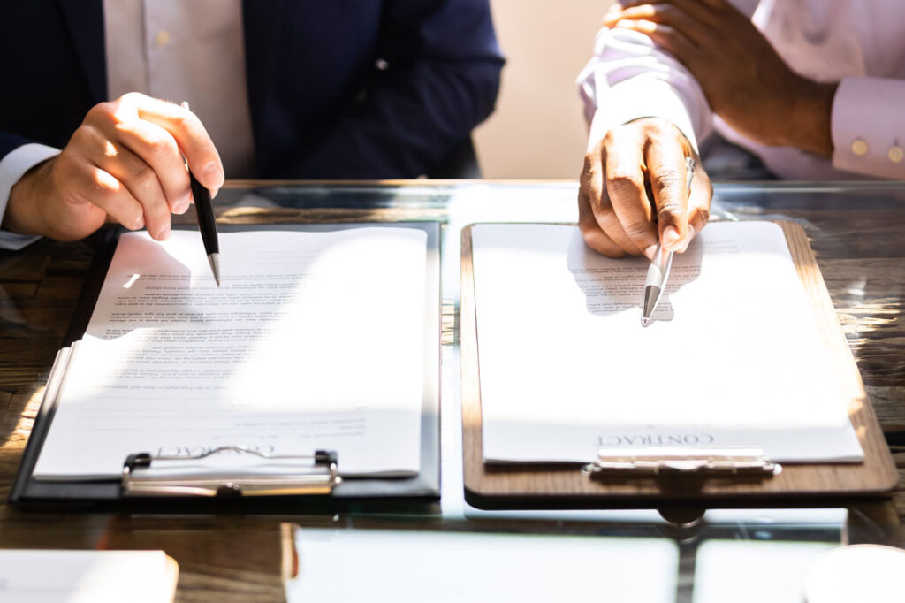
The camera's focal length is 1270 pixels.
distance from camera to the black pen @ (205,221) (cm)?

Roughly 82.8 cm from the viewpoint.

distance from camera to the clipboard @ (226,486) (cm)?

Roughly 68.4 cm from the viewpoint.

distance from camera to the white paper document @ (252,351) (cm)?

Roughly 76.5 cm from the viewpoint.

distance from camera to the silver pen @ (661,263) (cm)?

Roughly 80.5 cm from the viewpoint.

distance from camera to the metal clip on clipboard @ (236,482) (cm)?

Roughly 68.4 cm from the viewpoint.

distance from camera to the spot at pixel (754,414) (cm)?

Roughly 71.9 cm from the viewpoint.

